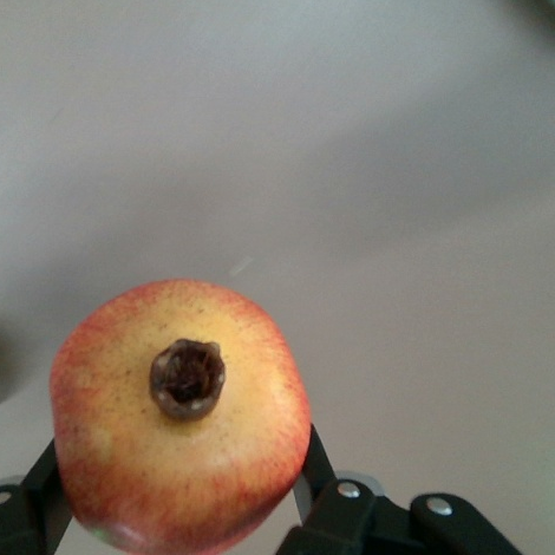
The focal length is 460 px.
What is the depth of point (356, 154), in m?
0.285
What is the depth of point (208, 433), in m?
0.110
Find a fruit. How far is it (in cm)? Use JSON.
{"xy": [180, 413], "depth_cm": 10.7}
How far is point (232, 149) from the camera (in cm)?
28.2
